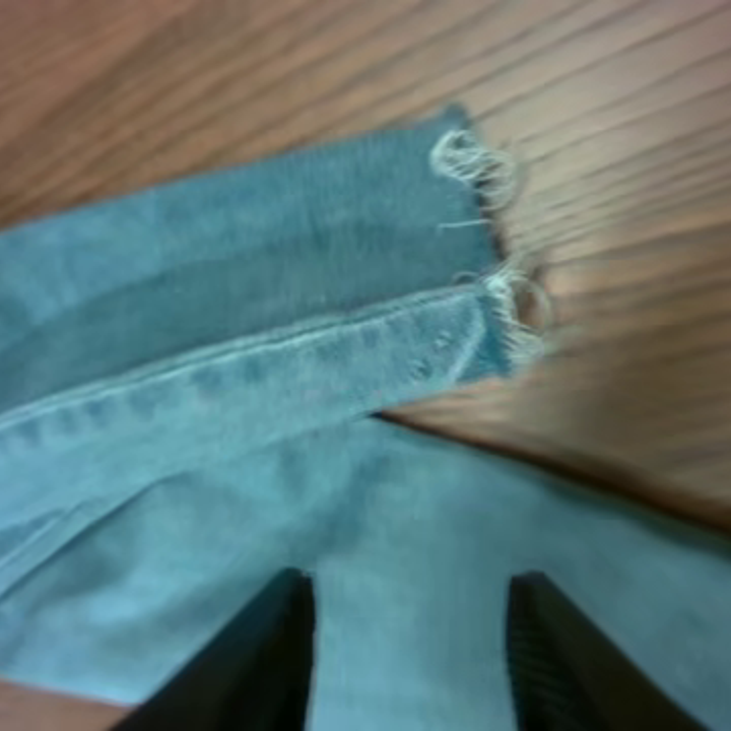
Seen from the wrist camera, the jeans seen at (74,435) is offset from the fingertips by 14.0 centimetres to the left.
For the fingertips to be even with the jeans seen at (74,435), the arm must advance 16.2 centimetres.
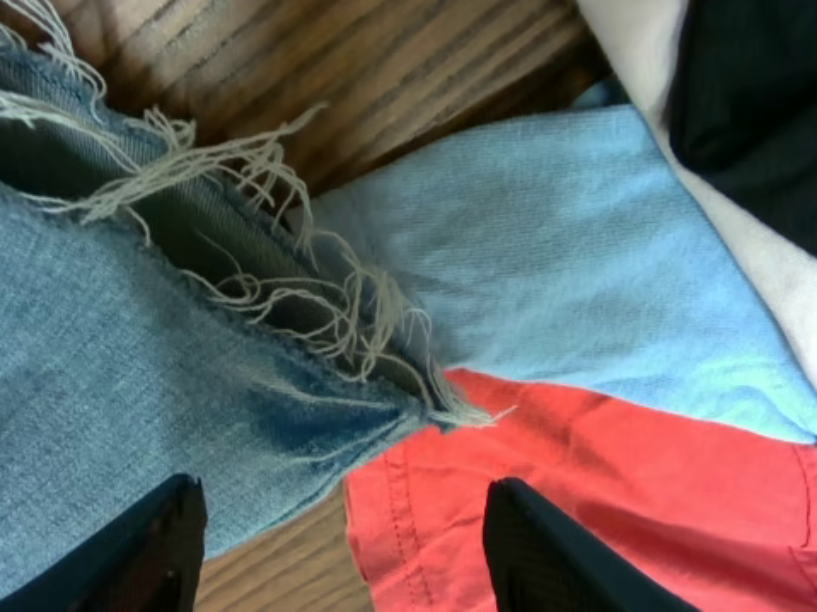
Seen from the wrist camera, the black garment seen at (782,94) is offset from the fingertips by 7.0 centimetres to the right.
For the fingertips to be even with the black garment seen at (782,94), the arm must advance 2.2 centimetres.
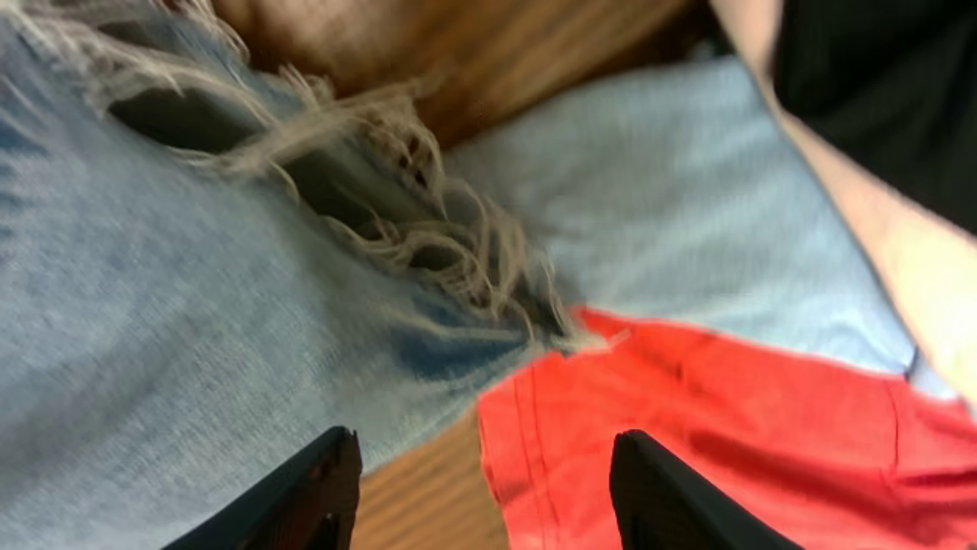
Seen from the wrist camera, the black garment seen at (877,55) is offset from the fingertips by 6.8 centimetres to the right.
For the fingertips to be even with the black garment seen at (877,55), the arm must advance 2.1 centimetres.
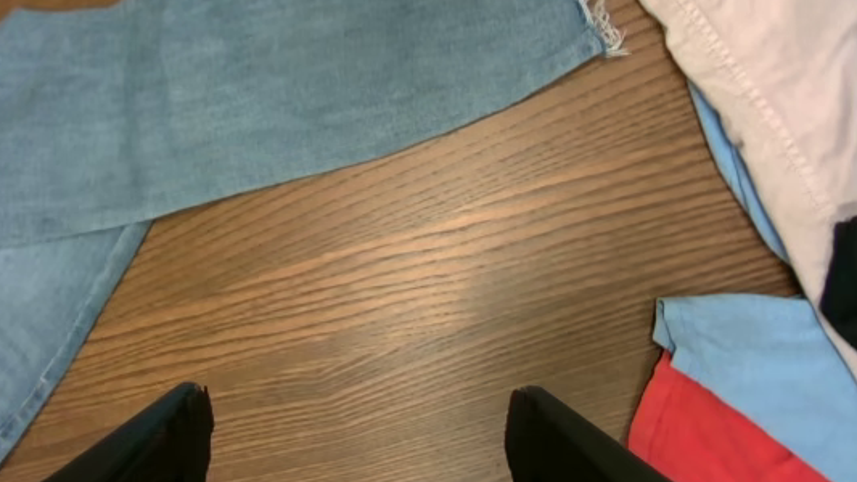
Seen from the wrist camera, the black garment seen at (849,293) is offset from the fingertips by 24.7 centimetres to the right.
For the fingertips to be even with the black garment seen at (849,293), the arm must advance 15.2 centimetres.
